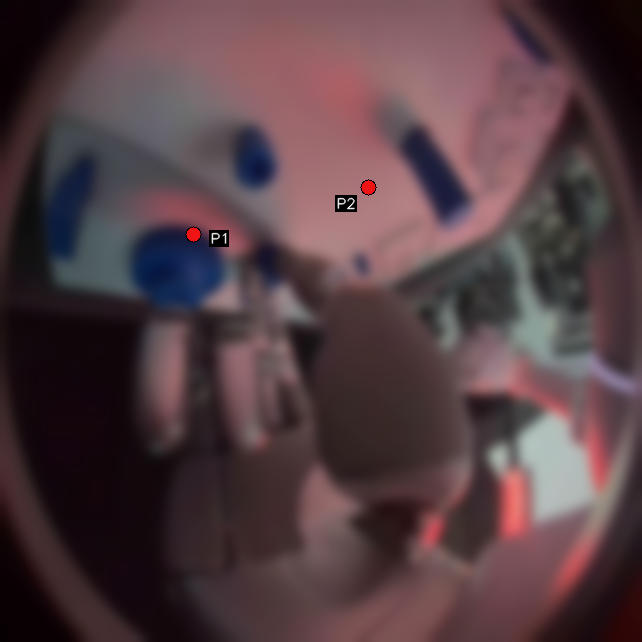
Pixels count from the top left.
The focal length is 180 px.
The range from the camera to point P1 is 8.3cm.
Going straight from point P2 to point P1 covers 10.6cm.
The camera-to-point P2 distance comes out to 9.6cm.
